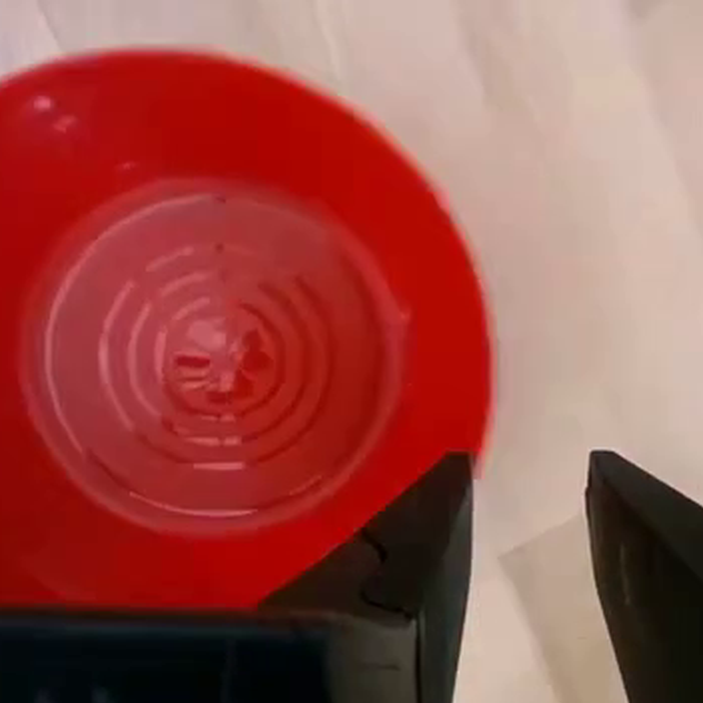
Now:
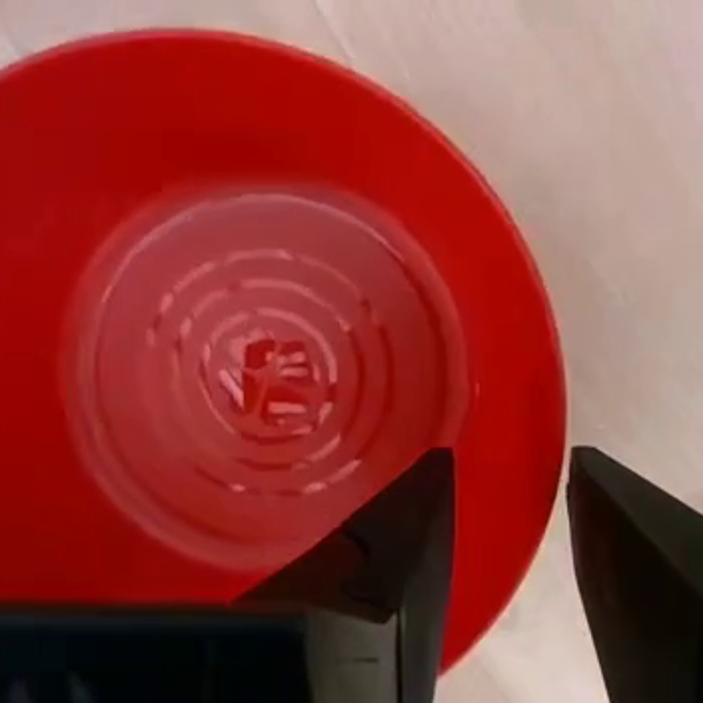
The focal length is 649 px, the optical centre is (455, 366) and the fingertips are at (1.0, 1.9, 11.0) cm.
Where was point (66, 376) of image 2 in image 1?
[24, 354]
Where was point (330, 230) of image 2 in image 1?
[289, 233]
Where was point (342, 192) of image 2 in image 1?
[306, 203]
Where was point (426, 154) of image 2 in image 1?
[397, 179]
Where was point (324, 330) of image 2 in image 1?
[272, 322]
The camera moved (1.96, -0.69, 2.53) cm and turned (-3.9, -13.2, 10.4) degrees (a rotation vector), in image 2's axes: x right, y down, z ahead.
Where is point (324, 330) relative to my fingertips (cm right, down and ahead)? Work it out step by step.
Same point in image 1: (272, 322)
Lens distortion: small
Without the rotation = (272, 322) rotated by (3.9, 13.2, -10.4) degrees = (416, 299)
Parallax in x = 416 − 324 = 92 px
Pixels from centre = 416 − 455 = -39 px
Depth = (focal length × move right − pixels from centre × move ahead) ÷ parallax = (649 × 1.96 − (-39) × 2.53) ÷ 92 = (1272.04 − (-98.67)) ÷ 92 = 1370.71 ÷ 92 = 14.9 cm
Right of the camera = (x − centre x) × depth ÷ focal length = (324 − 455) × 14.9 ÷ 649 = -3.0 cm
Down from the camera = (y − centre y) × depth ÷ focal length = (330 − 366) × 14.9 ÷ 649 = -0.8 cm
Offset = (right, down, depth) − fingertips = (-3.0, -0.8, 14.9) − (1.0, 1.9, 11.0) = (-4.0, -2.7, 3.9) cm
Between the fingers? no
